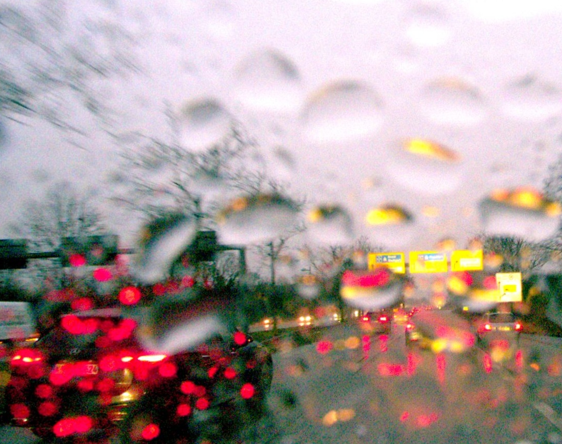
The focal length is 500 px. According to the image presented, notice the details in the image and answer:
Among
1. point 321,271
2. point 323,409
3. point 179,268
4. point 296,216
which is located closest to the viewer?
point 323,409

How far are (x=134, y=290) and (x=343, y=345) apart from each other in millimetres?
31044

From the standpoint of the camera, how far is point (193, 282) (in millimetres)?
23869

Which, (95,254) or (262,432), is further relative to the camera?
(95,254)

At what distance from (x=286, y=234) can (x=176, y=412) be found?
99.2ft

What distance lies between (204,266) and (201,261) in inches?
12.3

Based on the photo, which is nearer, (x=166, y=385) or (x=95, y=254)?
(x=166, y=385)

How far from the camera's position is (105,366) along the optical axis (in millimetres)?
5341

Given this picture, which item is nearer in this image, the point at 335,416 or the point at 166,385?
the point at 166,385

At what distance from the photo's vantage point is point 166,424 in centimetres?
587

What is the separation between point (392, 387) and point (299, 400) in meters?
39.2

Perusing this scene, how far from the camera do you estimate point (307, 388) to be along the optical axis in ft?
32.8

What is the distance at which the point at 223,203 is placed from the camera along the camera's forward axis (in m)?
25.9

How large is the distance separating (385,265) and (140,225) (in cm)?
2923

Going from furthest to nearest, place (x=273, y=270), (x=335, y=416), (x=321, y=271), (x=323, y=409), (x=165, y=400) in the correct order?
(x=321, y=271) → (x=273, y=270) → (x=323, y=409) → (x=335, y=416) → (x=165, y=400)

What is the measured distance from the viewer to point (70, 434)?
5040mm

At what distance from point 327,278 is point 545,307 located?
20.5 meters

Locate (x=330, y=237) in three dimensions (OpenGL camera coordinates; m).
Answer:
(4.70, -1.37, -47.73)

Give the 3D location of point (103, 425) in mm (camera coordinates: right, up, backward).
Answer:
(-1618, -1905, -5093)

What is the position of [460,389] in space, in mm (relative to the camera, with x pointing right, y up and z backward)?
(16289, -15111, -42764)

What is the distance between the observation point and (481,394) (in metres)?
42.0

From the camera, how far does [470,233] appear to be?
147 ft

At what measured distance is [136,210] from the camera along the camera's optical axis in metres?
22.0
